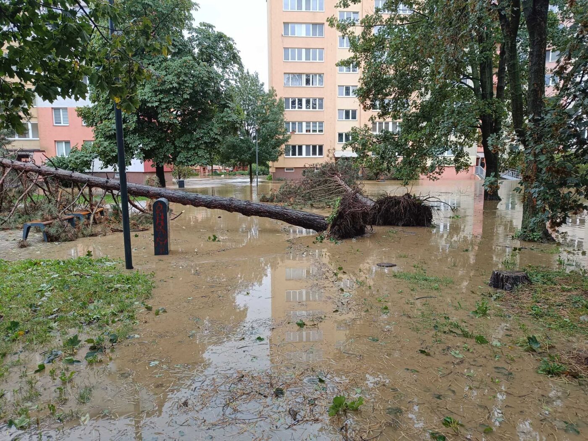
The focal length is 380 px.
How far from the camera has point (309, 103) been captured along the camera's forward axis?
142ft

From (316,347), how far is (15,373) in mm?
2967

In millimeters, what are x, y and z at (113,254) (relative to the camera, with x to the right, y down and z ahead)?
(-4344, 814, 9258)

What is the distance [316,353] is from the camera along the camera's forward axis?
414 centimetres

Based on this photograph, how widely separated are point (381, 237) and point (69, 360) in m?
9.25

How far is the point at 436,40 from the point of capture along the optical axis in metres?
9.53

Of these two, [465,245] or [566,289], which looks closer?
[566,289]

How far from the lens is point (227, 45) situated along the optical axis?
2330cm

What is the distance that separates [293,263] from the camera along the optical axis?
28.3 ft

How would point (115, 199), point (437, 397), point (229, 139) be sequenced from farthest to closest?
point (229, 139)
point (115, 199)
point (437, 397)

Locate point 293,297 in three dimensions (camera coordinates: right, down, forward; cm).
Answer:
(-1, 124, 621)

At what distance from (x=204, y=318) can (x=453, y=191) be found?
29072mm

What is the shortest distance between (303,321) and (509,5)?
9458 mm

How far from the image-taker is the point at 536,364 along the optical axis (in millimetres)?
3793

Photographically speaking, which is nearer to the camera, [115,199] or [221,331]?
[221,331]

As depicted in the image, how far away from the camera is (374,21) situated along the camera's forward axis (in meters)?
16.5

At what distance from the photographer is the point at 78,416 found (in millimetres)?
3021

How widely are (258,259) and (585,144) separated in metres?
6.48

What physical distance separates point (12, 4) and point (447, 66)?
28.0 feet

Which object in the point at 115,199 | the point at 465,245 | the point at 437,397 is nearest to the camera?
the point at 437,397

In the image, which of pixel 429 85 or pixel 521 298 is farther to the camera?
pixel 429 85

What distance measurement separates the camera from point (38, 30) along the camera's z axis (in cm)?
380

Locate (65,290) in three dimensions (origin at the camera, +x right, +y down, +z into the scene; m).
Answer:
(-3.51, 1.08, 5.91)
